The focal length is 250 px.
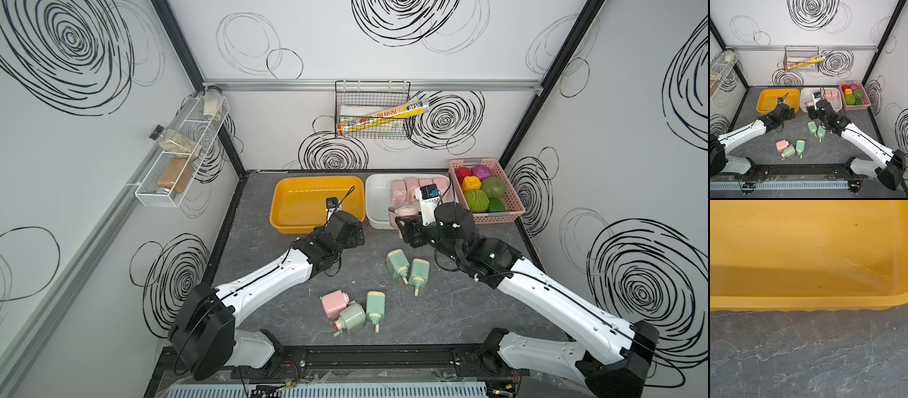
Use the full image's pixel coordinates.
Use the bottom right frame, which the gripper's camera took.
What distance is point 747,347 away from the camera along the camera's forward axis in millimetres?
275

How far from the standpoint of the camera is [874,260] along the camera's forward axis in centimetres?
28.5

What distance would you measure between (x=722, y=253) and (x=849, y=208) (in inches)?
5.88

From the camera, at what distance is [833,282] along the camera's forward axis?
0.925 ft

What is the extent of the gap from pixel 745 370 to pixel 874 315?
13.3 centimetres

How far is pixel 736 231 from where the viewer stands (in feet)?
1.008

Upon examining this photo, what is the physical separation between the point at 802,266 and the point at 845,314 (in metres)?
0.069

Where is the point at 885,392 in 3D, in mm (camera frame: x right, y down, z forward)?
(78, 88, 250)

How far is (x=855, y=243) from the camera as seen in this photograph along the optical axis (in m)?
0.292

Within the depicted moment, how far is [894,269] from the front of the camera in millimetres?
279

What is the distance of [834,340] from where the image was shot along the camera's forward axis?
0.880 feet

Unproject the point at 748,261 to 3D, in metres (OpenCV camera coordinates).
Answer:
(-0.060, -0.039, 0.296)

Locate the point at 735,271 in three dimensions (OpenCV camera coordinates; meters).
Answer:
(-0.072, -0.029, 0.294)

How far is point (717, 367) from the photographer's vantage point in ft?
0.892

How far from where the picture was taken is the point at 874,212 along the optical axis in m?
0.303
